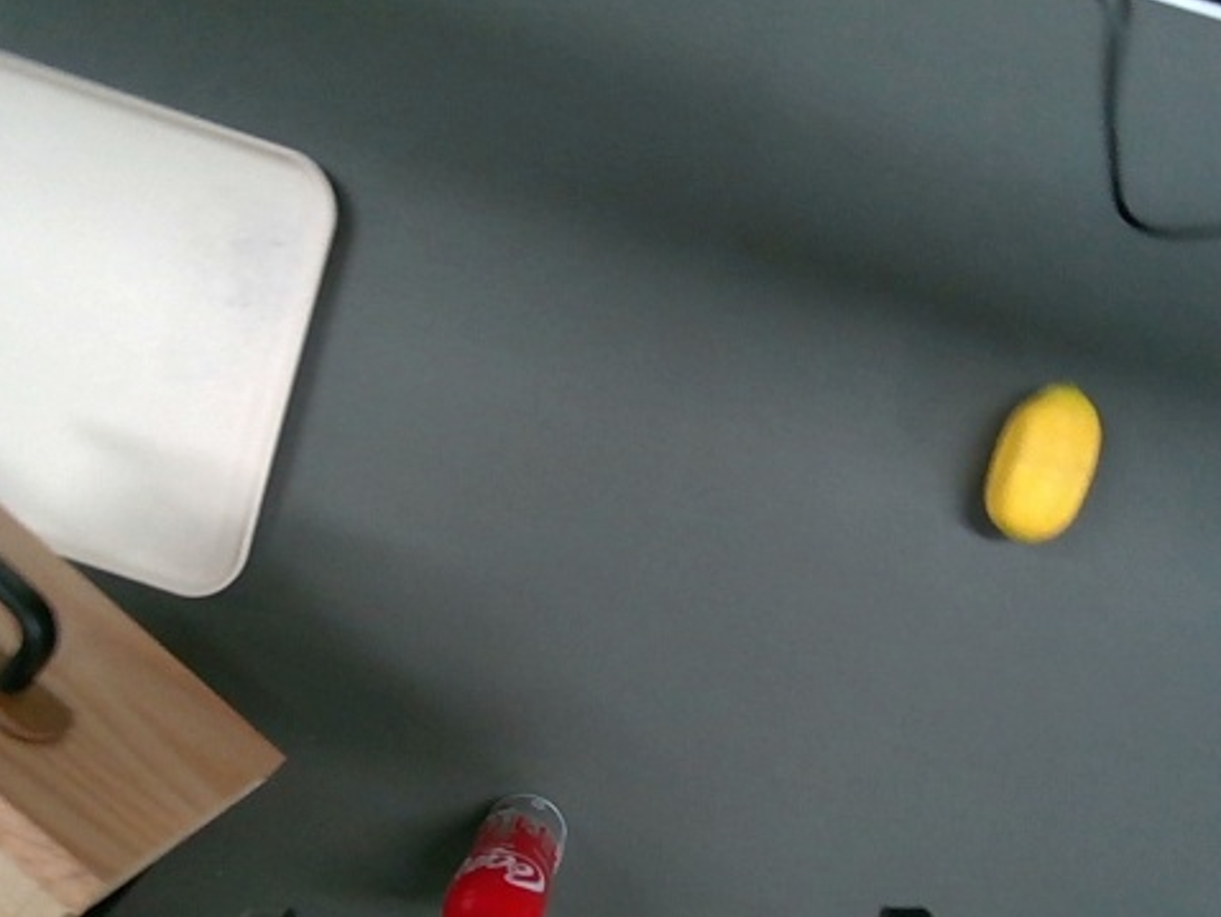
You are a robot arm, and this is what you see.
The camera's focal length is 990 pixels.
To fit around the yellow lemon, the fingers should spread 5.4 cm.
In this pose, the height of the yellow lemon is 5.0 cm.
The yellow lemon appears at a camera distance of 53.5 cm.
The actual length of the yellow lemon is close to 8.9 cm.
